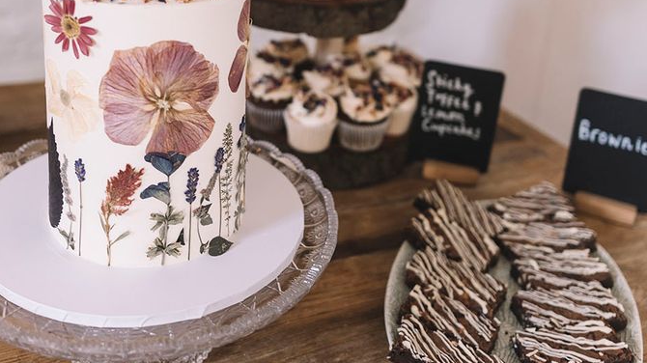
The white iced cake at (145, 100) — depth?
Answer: 818 mm
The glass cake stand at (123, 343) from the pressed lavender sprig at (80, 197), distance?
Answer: 117 mm
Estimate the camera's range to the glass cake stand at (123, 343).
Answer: 805 mm
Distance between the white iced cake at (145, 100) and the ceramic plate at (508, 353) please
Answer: 374 mm
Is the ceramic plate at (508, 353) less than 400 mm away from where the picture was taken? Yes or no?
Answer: no
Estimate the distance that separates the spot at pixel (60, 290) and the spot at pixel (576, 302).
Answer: 437 mm
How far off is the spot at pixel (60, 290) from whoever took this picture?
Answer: 841 mm
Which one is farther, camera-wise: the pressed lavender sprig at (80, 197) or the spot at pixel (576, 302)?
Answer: the spot at pixel (576, 302)
